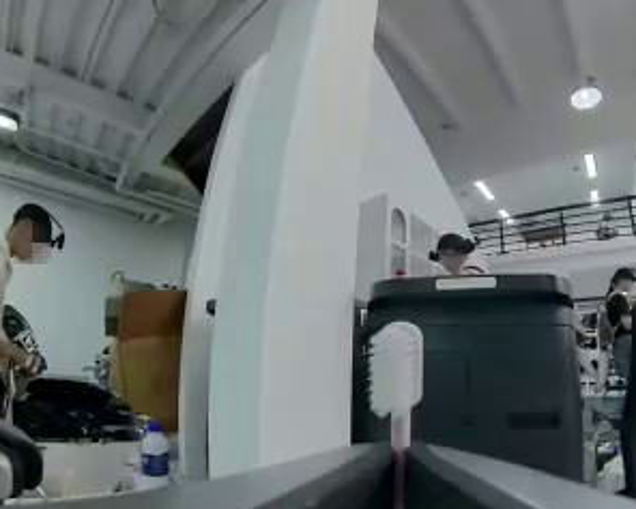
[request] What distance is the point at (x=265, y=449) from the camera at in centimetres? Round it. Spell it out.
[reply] fifty-three centimetres
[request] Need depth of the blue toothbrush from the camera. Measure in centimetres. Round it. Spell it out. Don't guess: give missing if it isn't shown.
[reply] missing
